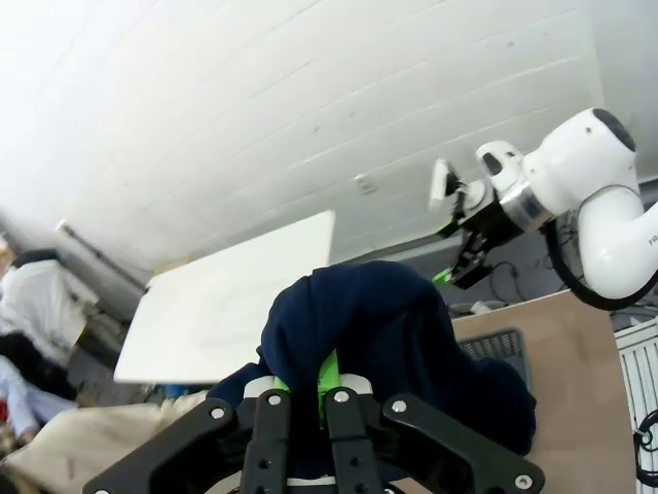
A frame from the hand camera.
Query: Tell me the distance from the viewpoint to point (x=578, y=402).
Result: Point (x=578, y=402) sits about 55cm away.
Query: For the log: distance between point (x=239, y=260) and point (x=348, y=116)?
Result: Just about 75cm.
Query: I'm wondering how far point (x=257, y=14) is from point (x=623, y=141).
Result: Roughly 131cm in a straight line.
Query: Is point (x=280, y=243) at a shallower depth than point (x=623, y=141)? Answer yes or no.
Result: no
